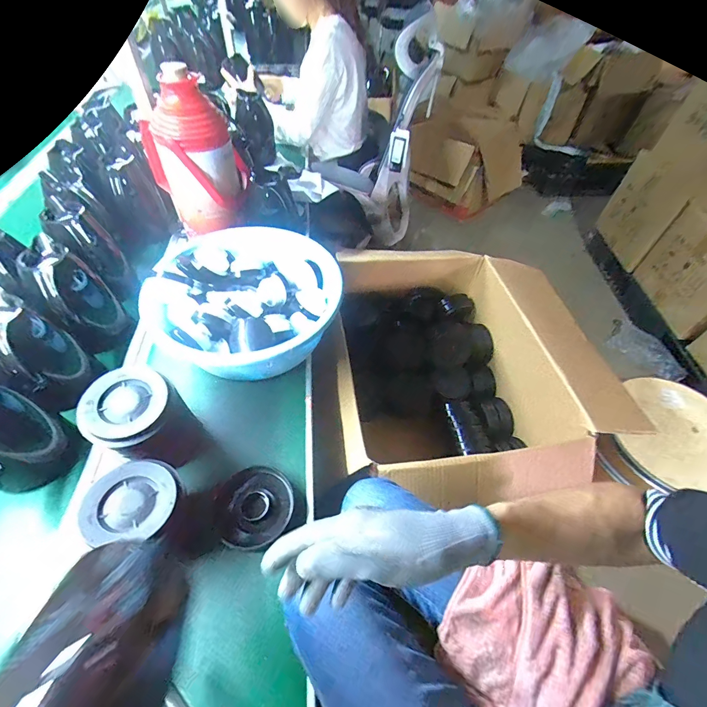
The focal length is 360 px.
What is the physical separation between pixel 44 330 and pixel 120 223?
0.384m

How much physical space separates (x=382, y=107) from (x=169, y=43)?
93.8 centimetres

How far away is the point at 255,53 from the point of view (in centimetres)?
195.3

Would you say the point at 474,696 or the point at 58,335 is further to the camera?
the point at 58,335

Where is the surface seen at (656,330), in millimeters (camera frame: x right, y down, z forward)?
(1542, -119, 1829)

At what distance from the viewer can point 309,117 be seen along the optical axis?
123.2 cm

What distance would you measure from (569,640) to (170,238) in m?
1.137

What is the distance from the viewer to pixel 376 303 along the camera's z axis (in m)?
1.125

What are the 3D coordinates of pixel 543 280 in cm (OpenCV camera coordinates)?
(55.9, -21.3, 105.5)

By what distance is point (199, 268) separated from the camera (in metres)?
0.693

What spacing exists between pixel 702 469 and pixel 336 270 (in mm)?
1075

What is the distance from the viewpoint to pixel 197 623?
465 mm

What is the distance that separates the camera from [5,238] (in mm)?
658

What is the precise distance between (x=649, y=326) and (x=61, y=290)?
2.384 metres

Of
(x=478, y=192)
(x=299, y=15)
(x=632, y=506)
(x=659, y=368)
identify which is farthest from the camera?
(x=478, y=192)

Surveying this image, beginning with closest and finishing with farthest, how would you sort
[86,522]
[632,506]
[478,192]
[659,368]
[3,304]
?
[632,506] → [86,522] → [3,304] → [659,368] → [478,192]

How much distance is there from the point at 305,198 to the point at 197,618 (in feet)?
3.362

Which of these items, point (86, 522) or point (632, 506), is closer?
point (632, 506)

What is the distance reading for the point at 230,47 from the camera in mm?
1545

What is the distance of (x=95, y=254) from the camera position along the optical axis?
0.718m

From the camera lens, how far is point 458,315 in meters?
1.127

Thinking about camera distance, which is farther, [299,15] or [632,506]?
[299,15]

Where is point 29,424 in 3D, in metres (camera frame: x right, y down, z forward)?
(-0.492, 0.107, 0.544)
